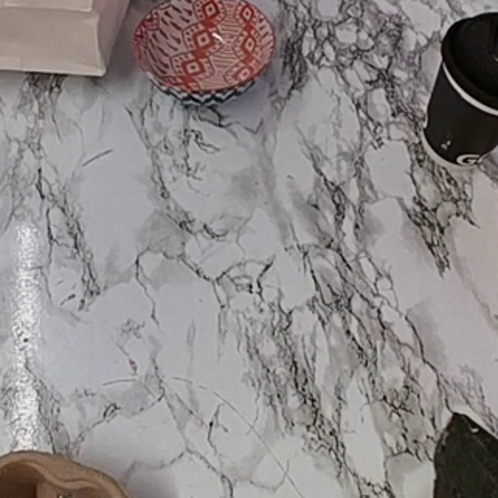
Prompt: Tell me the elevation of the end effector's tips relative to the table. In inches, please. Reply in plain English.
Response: The tool tip's height over the table is 10.3 inches.

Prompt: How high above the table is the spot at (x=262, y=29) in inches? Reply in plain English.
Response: Measured up from the table, the spot at (x=262, y=29) is at 2.0 inches.

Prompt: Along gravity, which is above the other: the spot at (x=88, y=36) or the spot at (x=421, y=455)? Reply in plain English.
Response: The one that's higher is the spot at (x=88, y=36).

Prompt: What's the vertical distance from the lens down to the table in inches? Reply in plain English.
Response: The lens's height over the table is 14.5 inches.

